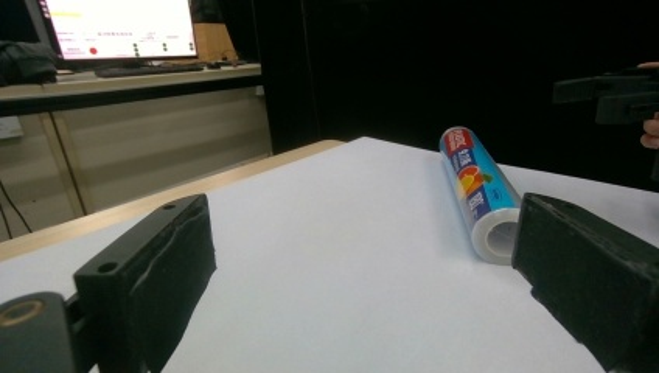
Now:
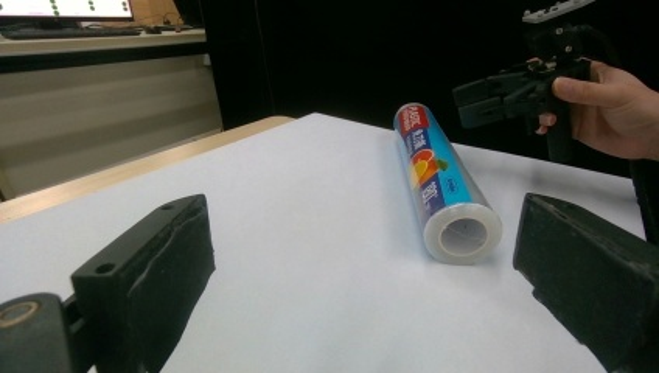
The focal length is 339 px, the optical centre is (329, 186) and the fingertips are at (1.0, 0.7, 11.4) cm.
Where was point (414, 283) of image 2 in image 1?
[460, 280]
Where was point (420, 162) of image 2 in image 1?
[466, 176]
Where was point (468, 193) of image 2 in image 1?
[511, 200]
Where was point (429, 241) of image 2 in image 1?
[477, 243]
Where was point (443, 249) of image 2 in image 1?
[490, 250]
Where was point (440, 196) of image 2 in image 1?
[486, 203]
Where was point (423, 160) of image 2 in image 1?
[469, 175]
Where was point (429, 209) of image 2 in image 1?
[476, 214]
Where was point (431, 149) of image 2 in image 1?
[476, 166]
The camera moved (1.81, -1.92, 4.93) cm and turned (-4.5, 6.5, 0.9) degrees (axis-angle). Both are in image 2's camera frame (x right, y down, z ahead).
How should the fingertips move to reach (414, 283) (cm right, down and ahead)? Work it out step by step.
In image 1: (460, 280)
Lens distortion: small
Without the rotation = (460, 280) rotated by (4.5, -6.5, -0.9) degrees = (417, 247)
Disparity in y = 247 - 283 = -36 px
Pixels from centre = 247 - 186 = 61 px
Depth = (focal length * move down - pixels from centre * move ahead) / disparity = (339 * (-1.92) - 61 * 4.93) / (-36) = (-650.88 - 300.73) / (-36) = -951.61 / (-36) = 26.4 cm
Right of the camera = (x - centre x) * depth / focal length = (414 - 329) * 26.4 / 339 = 6.6 cm
Down from the camera = (y - centre y) * depth / focal length = (283 - 186) * 26.4 / 339 = 7.6 cm
From the fingertips = (right, down, depth) - fingertips = (6.6, 7.6, 26.4) - (1.0, 0.7, 11.4) = (5.6, 6.9, 15.0) cm
Between the fingers? no
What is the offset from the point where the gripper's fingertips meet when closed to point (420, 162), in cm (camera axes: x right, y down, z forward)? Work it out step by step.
In image 1: (466, 176)
Lens distortion: small
Without the rotation = (466, 176) rotated by (4.5, -6.5, -0.9) degrees = (423, 148)
Disparity in y = 148 - 162 = -14 px
Pixels from centre = 148 - 186 = -38 px
Depth = (focal length * move down - pixels from centre * move ahead) / disparity = (339 * (-1.92) - (-38) * 4.93) / (-14) = (-650.88 - (-187.34)) / (-14) = -463.54 / (-14) = 33.1 cm
Right of the camera = (x - centre x) * depth / focal length = (420 - 329) * 33.1 / 339 = 8.9 cm
Down from the camera = (y - centre y) * depth / focal length = (162 - 186) * 33.1 / 339 = -2.3 cm
From the fingertips = (right, down, depth) - fingertips = (8.9, -2.3, 33.1) - (1.0, 0.7, 11.4) = (7.9, -3.0, 21.7) cm
Between the fingers? no
